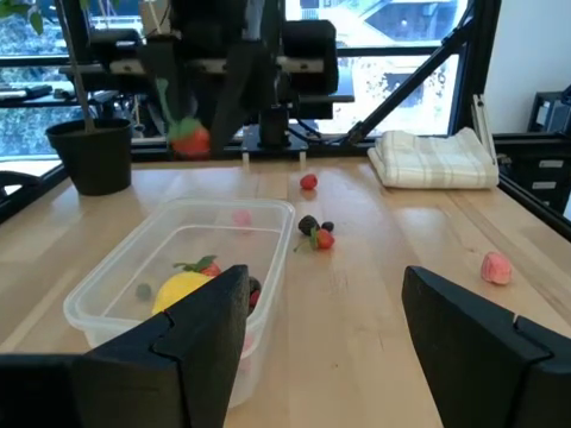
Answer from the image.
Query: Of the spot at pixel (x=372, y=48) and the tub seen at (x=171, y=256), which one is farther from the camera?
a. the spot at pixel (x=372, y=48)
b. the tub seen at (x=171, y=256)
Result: a
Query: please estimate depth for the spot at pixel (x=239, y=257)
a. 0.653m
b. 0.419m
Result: b
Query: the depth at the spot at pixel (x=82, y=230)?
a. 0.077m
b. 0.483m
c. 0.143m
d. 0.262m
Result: b
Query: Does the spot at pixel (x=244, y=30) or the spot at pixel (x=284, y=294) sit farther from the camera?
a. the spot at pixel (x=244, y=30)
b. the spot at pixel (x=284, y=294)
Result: b
